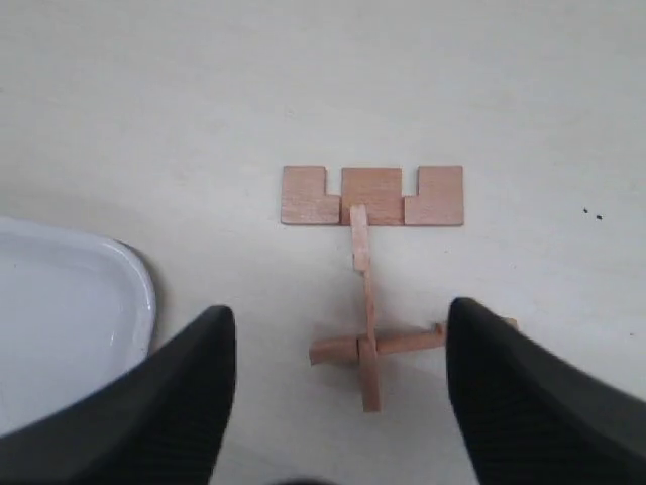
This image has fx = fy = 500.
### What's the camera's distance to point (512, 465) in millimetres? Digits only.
84

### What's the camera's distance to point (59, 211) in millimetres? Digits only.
217

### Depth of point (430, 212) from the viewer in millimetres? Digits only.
203

